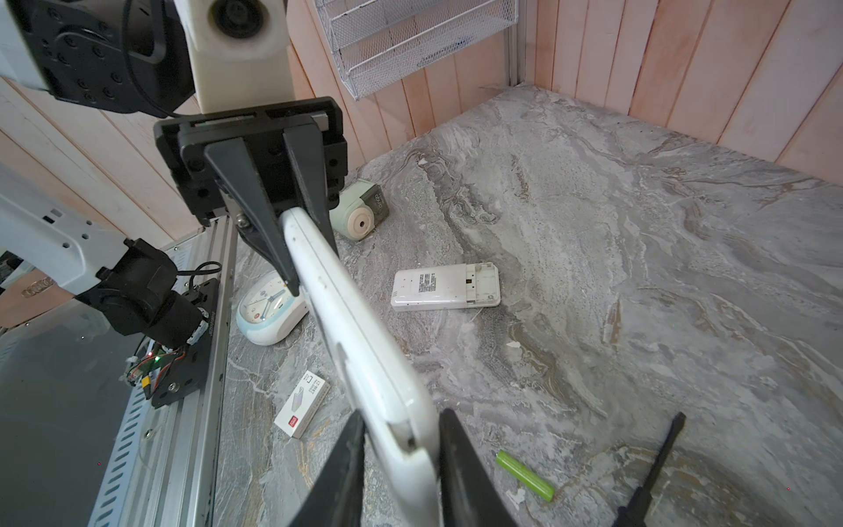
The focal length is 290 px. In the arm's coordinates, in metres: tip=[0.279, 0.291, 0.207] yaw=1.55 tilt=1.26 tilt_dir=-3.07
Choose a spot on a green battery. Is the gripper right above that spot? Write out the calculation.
Green battery: pixel (507, 462)
Spot straight below the gripper: (397, 426)
Gap right in the picture ≈ 0.035 m
Gap up in the picture ≈ 0.025 m (as if seen from straight overhead; perspective puts the point's pixel below the landing spot)
Picture right, in the arm's axes = (cos(yaw), sin(yaw)) = (cos(1.55), sin(1.55)) = (0.021, 1.000)
Picture up, in the arm's axes = (-sin(yaw), cos(yaw)) = (-1.000, 0.021)
Move = gap right × picture right + gap up × picture up = 0.035 × (0.021, 1.000) + 0.025 × (-1.000, 0.021) = (-0.024, 0.036) m
Goal = tip + move = (0.279, 0.291) + (-0.024, 0.036) = (0.255, 0.327) m
Distance to move = √((-0.024)² + 0.036²) = 0.043 m
Lined up (within 0.02 m)? 0.043 ≥ 0.02, so no
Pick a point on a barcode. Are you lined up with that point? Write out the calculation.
Barcode: pixel (426, 279)
Spot straight below the gripper: (397, 426)
Gap right in the picture ≈ -0.015 m (as if seen from straight overhead; perspective puts the point's pixel right of the landing spot)
Gap up in the picture ≈ 0.210 m
Picture right, in the arm's axes = (cos(yaw), sin(yaw)) = (cos(1.55), sin(1.55)) = (0.021, 1.000)
Picture up, in the arm's axes = (-sin(yaw), cos(yaw)) = (-1.000, 0.021)
Move = gap right × picture right + gap up × picture up = -0.015 × (0.021, 1.000) + 0.210 × (-1.000, 0.021) = (-0.210, -0.011) m
Goal = tip + move = (0.279, 0.291) + (-0.210, -0.011) = (0.069, 0.280) m
Distance to move = √((-0.210)² + (-0.011)²) = 0.210 m
Lined up (within 0.02 m)? 0.210 ≥ 0.02, so no
